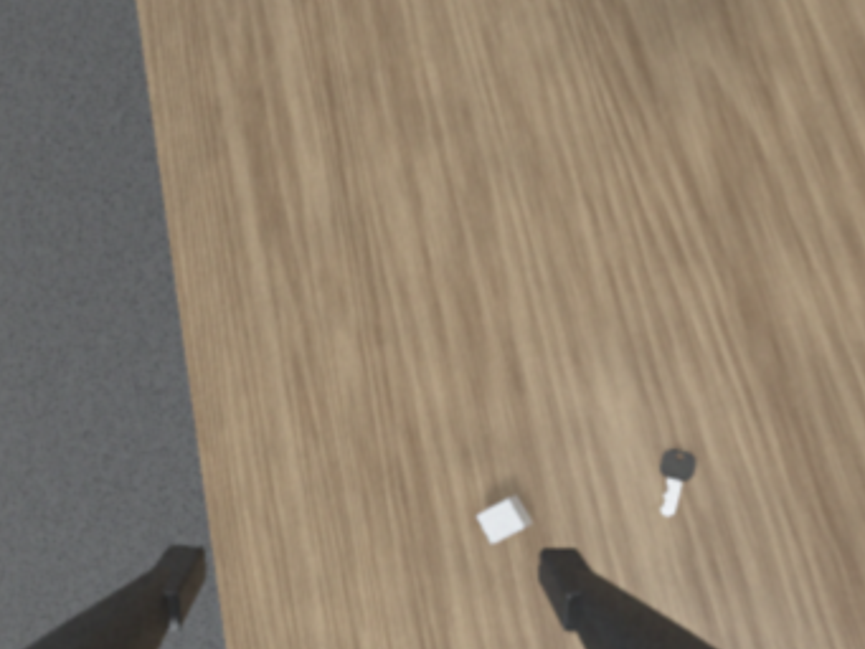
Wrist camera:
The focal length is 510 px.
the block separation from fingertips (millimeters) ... 285
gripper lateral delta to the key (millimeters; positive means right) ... 195
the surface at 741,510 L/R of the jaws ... right
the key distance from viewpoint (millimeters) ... 327
